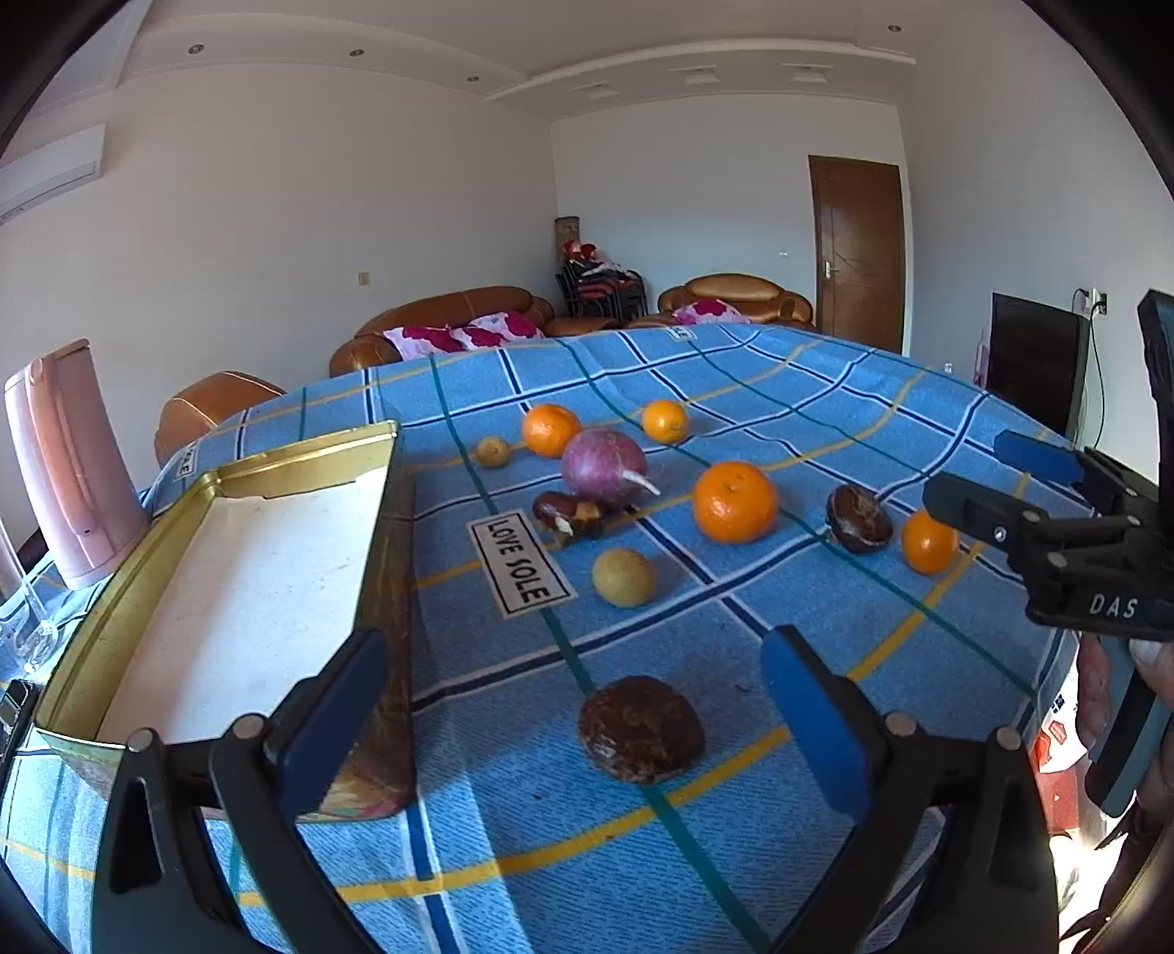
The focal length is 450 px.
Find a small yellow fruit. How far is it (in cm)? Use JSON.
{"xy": [621, 574], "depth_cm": 19.4}
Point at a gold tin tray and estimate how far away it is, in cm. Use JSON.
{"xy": [376, 780], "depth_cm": 10.9}
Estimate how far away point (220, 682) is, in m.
0.155
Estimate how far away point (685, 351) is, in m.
0.515
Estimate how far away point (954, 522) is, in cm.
11.7
